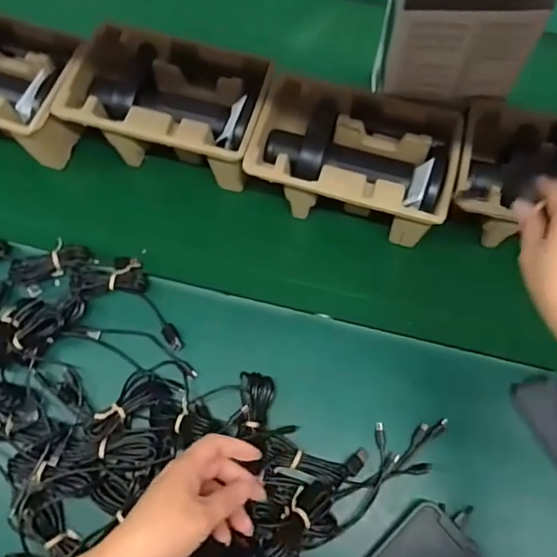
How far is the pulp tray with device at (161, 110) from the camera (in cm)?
64.7
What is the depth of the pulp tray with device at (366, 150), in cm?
62.6
